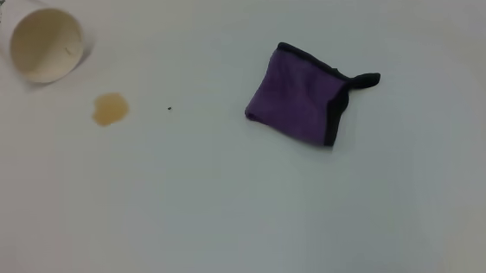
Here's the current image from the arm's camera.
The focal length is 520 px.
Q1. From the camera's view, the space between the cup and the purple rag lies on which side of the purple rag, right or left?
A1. left

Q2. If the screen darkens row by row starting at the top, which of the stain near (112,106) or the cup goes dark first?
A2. the cup

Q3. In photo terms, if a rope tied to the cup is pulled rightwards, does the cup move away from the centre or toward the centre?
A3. toward the centre

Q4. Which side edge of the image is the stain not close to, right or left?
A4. right

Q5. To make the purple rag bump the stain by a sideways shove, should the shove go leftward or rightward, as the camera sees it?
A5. leftward

